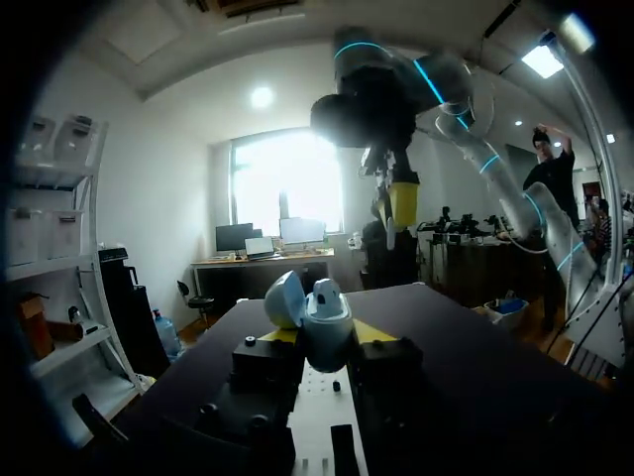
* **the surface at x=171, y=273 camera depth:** 1.82 metres.
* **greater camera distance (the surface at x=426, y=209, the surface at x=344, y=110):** The surface at x=426, y=209.
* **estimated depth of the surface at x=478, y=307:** 1.22 metres.
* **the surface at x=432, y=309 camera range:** 0.48 metres.
